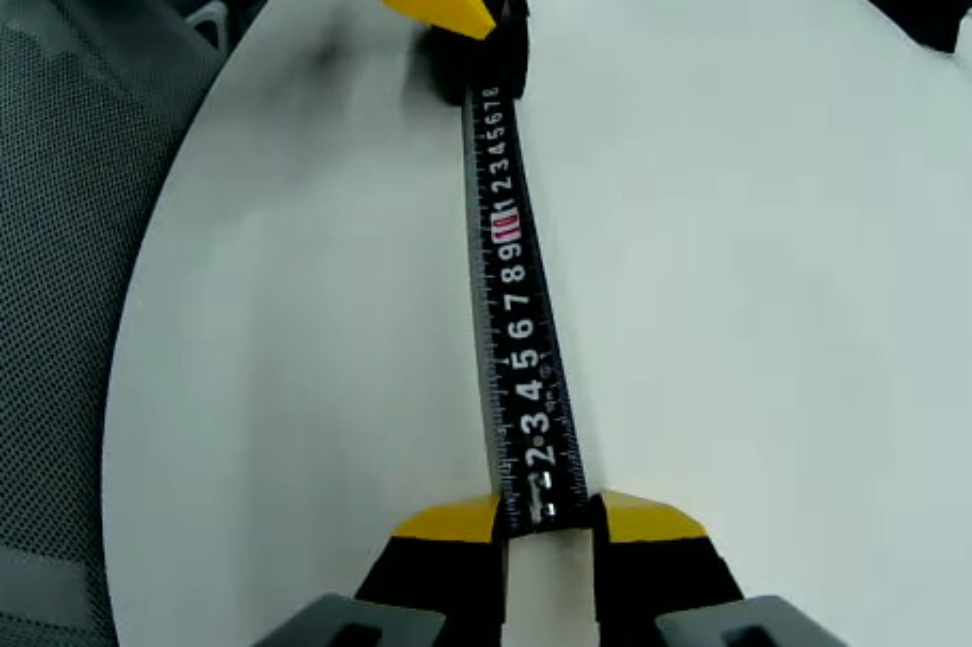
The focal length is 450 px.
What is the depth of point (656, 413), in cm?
13.6
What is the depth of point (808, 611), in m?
0.099
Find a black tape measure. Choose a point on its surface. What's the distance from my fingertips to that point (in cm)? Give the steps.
Where the fingertips would meet: at (550, 490), depth ≈ 12.5 cm
Black tape measure: at (535, 451), depth ≈ 11.8 cm
Forward = object depth - fingertip depth = 11.8 - 12.5 = -0.7 cm
Right of the fingertips ≈ -0.5 cm
Down from the fingertips ≈ -1.6 cm
Total distance = √(forward² + right² + down²) = √((-0.7)² + (-0.5)² + (-1.6)²) = 1.8 cm
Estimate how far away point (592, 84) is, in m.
0.211
